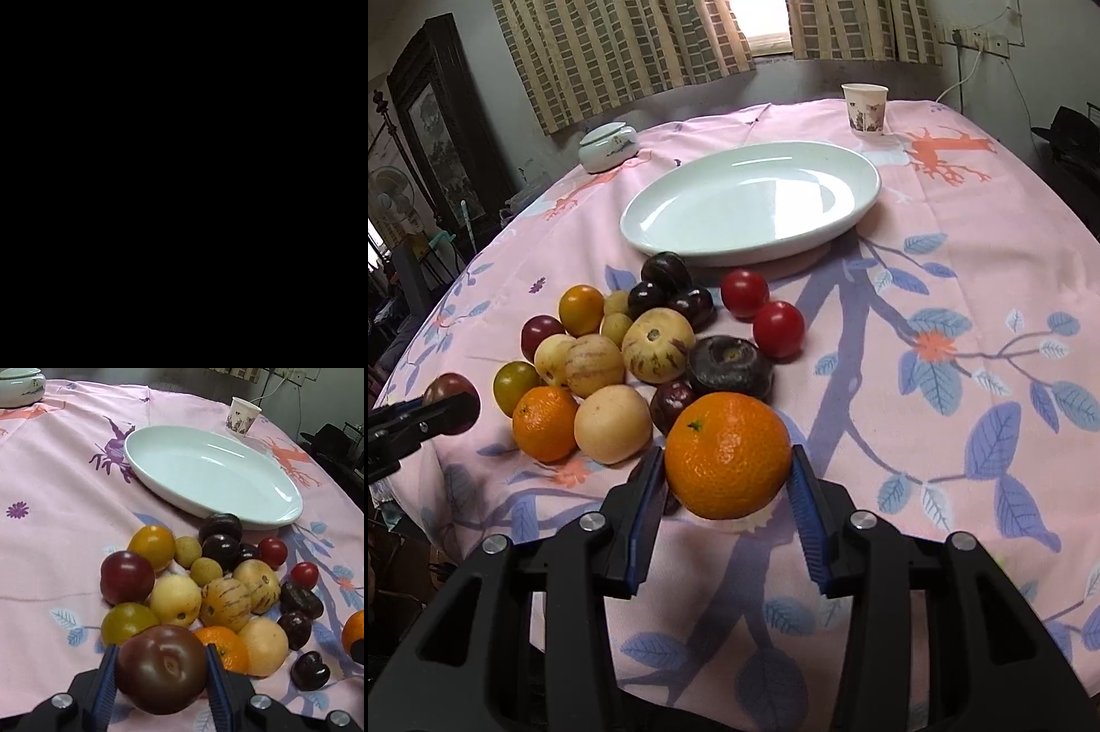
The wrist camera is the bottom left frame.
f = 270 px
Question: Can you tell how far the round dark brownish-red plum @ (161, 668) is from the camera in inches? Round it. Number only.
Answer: 4

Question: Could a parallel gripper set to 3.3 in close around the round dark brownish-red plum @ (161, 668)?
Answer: yes

